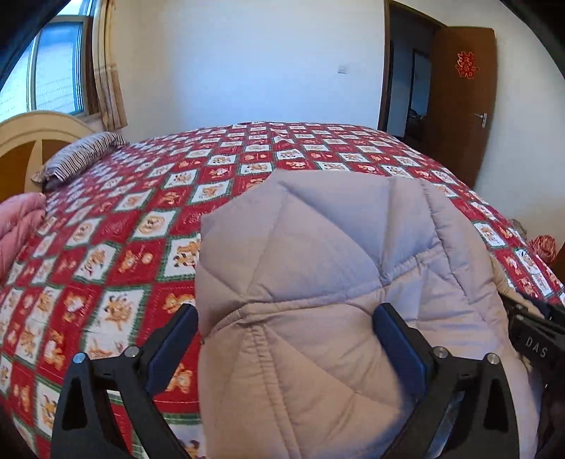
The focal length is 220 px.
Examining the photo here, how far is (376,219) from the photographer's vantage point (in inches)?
4.48

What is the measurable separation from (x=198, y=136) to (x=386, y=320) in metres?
1.05

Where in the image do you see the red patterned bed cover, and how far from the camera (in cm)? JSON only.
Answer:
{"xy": [117, 247], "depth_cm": 29.0}

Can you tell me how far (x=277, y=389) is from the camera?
6.9 cm

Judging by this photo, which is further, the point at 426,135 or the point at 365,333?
the point at 426,135

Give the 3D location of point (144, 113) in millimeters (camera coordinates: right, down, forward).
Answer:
(-1326, -1234, 1477)

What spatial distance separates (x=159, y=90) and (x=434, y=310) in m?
2.29

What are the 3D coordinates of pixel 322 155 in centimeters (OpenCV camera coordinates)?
(11.1, -25.7, 59.5)

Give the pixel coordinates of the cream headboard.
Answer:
(32, 134)

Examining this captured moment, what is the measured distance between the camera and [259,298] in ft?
0.31

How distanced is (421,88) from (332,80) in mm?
2813

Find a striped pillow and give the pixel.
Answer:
(81, 155)

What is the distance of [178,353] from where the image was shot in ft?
0.26

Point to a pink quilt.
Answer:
[18, 226]

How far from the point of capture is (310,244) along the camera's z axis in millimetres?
107

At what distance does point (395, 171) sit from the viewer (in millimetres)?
529

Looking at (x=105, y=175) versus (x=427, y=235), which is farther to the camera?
(x=105, y=175)

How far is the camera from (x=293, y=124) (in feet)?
3.38

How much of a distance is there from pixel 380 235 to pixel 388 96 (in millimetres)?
4017

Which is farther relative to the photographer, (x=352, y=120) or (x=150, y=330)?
(x=352, y=120)

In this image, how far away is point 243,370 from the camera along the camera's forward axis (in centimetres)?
7.6

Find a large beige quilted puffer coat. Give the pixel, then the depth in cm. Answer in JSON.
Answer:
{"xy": [318, 282], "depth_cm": 9.9}
